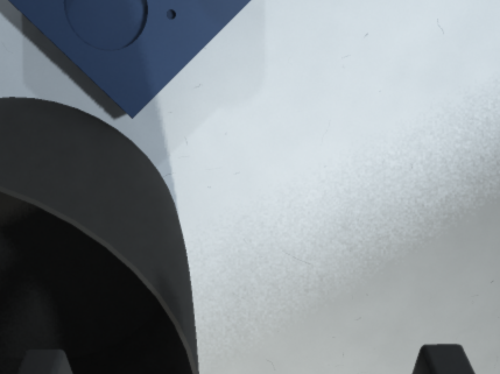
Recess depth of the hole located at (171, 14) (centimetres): 0.4
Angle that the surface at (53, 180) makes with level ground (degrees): 90
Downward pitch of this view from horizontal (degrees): 67
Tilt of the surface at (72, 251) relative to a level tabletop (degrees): 0
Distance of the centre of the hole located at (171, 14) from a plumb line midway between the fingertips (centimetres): 6.9
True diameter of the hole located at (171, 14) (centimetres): 0.5
